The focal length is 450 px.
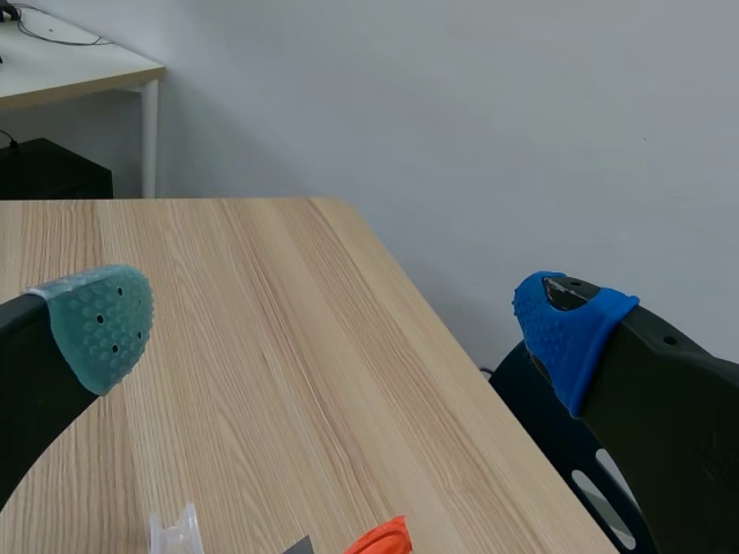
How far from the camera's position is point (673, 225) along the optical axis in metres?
0.86

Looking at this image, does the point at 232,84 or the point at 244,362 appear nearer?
the point at 244,362

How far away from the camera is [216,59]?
1.02 meters

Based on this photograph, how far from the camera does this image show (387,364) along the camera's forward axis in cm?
54.3

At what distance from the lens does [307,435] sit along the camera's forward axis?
0.44 m

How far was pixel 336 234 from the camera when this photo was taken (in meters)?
0.73

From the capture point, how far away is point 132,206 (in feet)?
2.09

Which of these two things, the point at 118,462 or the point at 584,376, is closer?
the point at 584,376

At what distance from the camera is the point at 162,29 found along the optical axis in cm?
102.9

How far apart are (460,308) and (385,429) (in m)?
0.69

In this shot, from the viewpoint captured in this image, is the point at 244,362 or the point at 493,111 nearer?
the point at 244,362

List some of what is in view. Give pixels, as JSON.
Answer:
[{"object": "orange tag", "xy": [381, 538]}]

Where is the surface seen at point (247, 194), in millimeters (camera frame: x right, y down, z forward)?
(-341, -212, 1192)

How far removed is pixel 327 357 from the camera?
52.5 cm

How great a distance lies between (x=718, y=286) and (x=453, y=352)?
0.66 meters

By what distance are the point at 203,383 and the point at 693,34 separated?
874mm

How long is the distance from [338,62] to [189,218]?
1.596ft

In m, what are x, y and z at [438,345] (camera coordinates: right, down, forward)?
(0.080, 0.093, 0.594)
